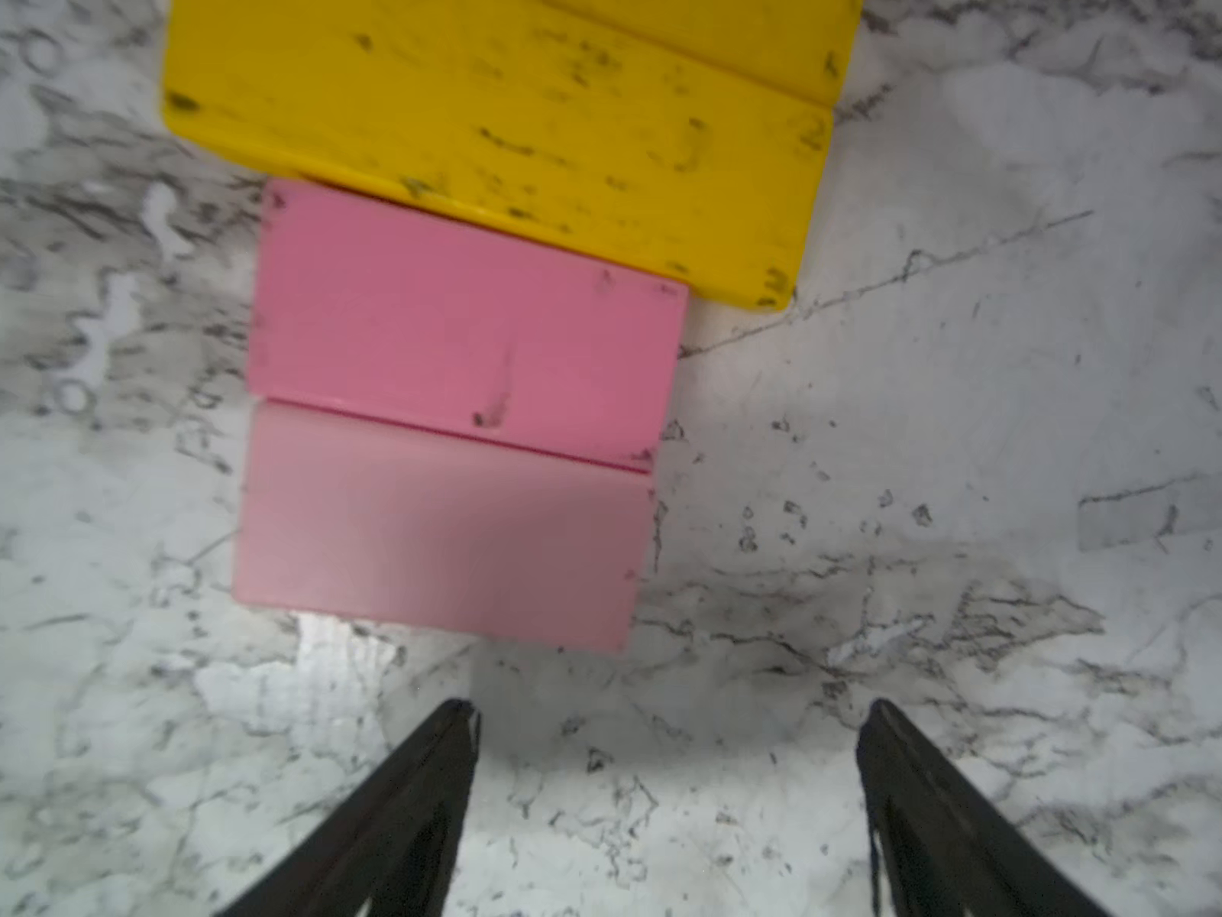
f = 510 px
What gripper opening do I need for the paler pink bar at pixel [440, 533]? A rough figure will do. ~3 centimeters
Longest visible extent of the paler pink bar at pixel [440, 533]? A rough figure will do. ~6 centimeters
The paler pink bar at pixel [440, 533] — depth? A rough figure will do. ~8 centimeters
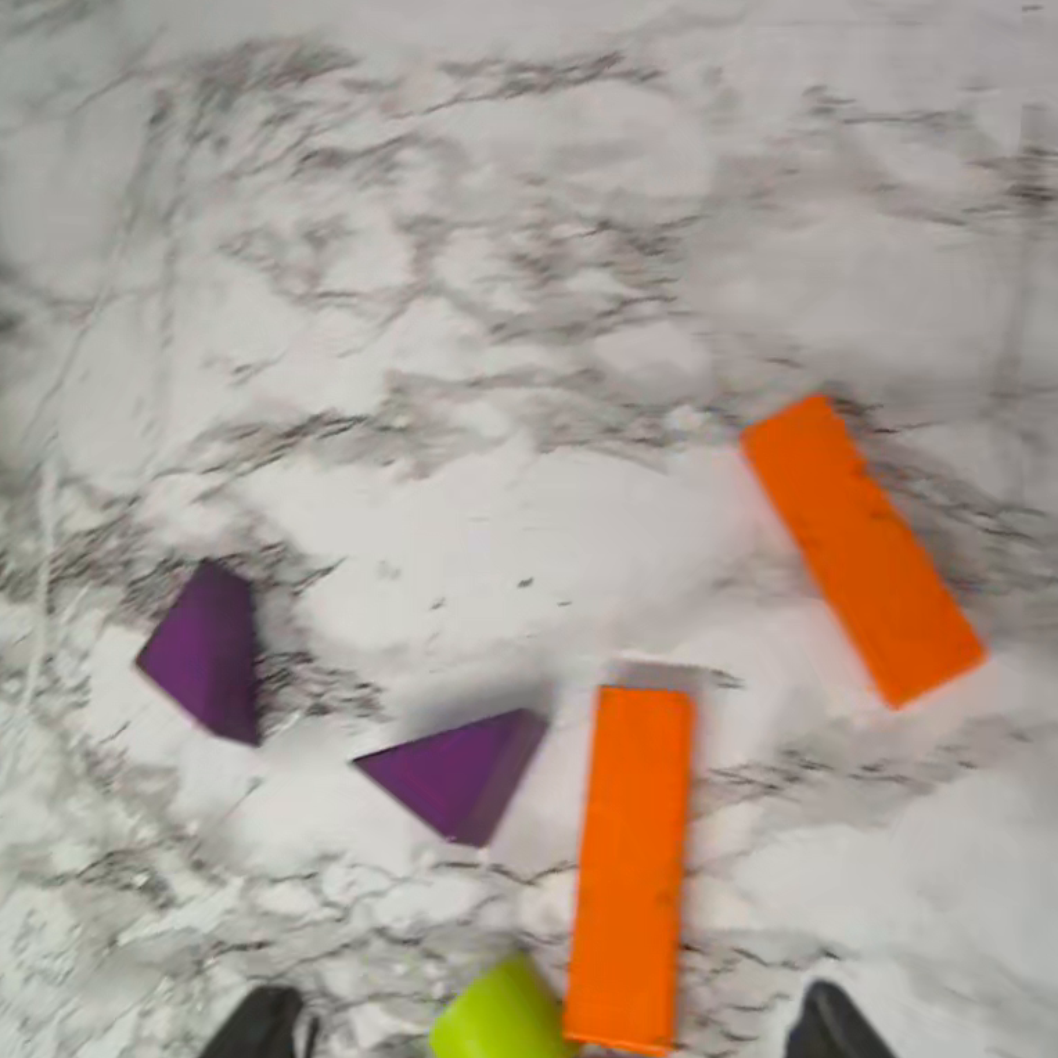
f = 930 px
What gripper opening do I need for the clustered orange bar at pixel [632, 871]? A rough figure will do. ~3 centimeters
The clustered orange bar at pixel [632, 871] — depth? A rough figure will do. ~26 centimeters
